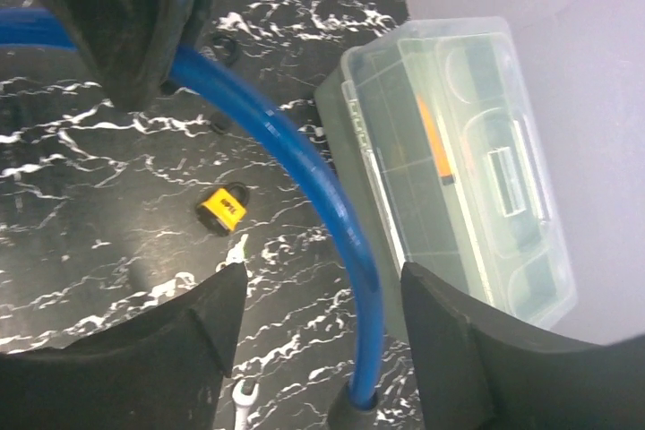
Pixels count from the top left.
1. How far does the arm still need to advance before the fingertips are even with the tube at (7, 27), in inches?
1.6 inches
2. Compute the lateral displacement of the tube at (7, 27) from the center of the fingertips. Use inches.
left 3.6 inches
